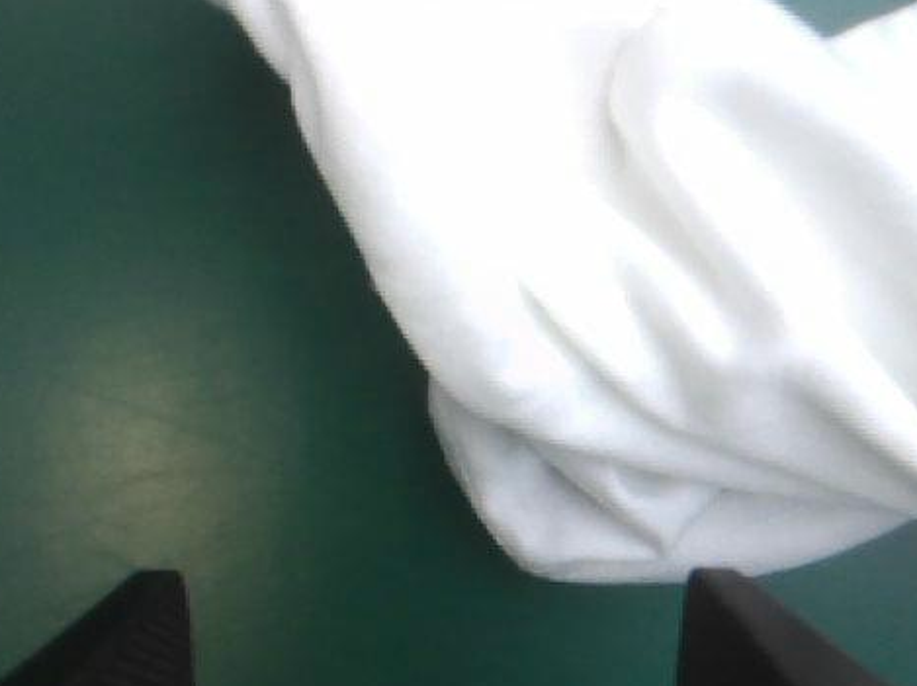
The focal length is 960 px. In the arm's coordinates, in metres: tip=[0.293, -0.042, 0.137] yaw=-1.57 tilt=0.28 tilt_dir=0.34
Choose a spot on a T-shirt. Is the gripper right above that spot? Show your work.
T-shirt: at (695, 354)
Going straight down, the gripper lands at: (470, 520)
Error right in the picture ≈ 0.034 m
Error up in the picture ≈ 0.033 m
Picture right, in the arm's axes = (cos(yaw), sin(yaw)) = (cos(-1.57), sin(-1.57)) = (0.001, -1.000)
Picture up, in the arm's axes = (-sin(yaw), cos(yaw)) = (1.000, 0.001)
Move = error right * picture right + error up * picture up = 0.034 * (0.001, -1.000) + 0.033 * (1.000, 0.001) = (0.033, -0.034) m
Goal = tip + move = (0.293, -0.042) + (0.033, -0.034) = (0.326, -0.076) m
Distance to move = sqrt(0.033^2 + (-0.034)^2) = 0.047 m
Lined up (within 0.02 m)? 0.047 >= 0.02, so no
